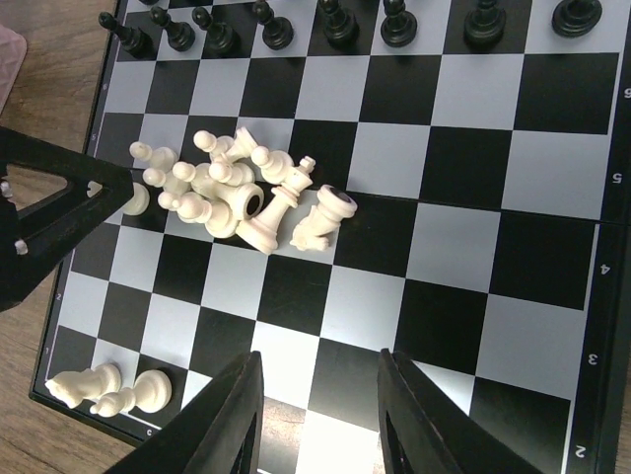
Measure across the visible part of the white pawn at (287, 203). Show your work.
Actual span ≈ 3.8 cm
Edge pixels: (250, 243), (311, 180)
Span in the image = sqrt((311 - 250)^2 + (243 - 180)^2) = 88 px
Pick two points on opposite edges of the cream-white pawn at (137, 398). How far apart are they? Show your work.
Actual span ≈ 3.1 cm
Edge pixels: (105, 417), (169, 381)
Span in the image = sqrt((169 - 105)^2 + (417 - 381)^2) = 73 px
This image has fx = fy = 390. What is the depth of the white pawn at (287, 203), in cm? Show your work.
Depth = focal length * actual span / span in the image = 390 * 3.8 / 88 = 16.8 cm
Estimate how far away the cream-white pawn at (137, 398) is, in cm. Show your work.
Depth = focal length * actual span / span in the image = 390 * 3.1 / 73 = 16.6 cm
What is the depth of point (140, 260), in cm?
20.6
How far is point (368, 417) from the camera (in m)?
0.16
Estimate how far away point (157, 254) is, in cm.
20.3
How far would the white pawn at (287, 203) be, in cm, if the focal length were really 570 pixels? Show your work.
Depth = focal length * actual span / span in the image = 570 * 3.8 / 88 = 24.6 cm
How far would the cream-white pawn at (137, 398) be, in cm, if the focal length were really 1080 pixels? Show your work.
Depth = focal length * actual span / span in the image = 1080 * 3.1 / 73 = 45.9 cm
